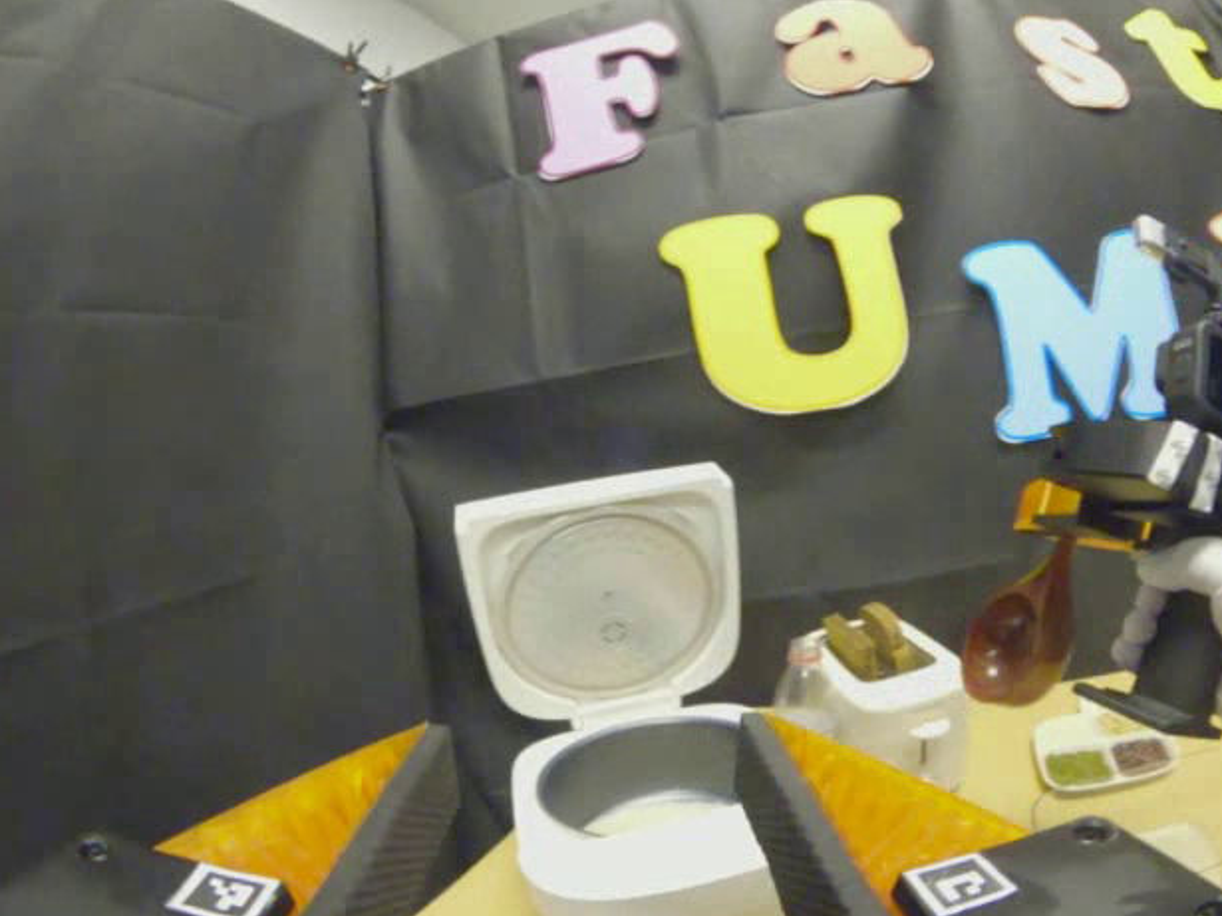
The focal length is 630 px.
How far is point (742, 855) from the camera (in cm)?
33.6
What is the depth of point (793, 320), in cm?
86.8
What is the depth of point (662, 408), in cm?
94.0
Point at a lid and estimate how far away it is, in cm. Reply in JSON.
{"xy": [597, 559], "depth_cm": 59.3}
